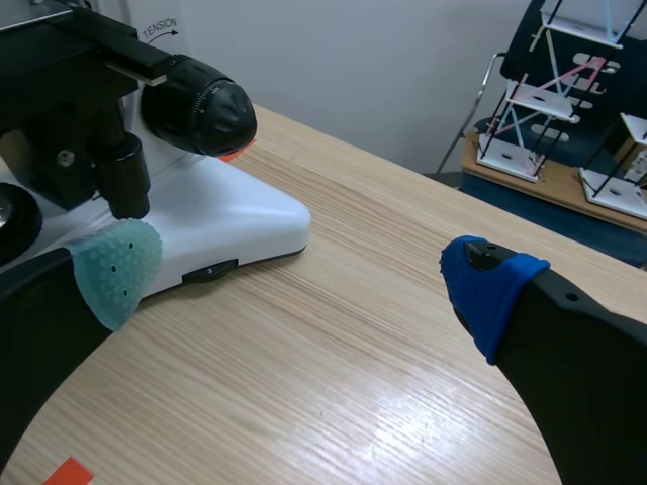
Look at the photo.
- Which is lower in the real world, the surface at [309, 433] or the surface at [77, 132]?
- The surface at [309, 433]
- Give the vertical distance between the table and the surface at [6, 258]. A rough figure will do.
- 78 millimeters
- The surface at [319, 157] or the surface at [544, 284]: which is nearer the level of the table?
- The surface at [319, 157]
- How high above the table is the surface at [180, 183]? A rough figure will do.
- 63 millimeters
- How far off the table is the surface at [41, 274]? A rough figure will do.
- 194 millimeters
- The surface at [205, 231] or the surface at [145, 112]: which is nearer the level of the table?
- The surface at [205, 231]
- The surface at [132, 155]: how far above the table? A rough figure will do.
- 132 millimeters
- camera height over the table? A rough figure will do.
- 266 millimeters
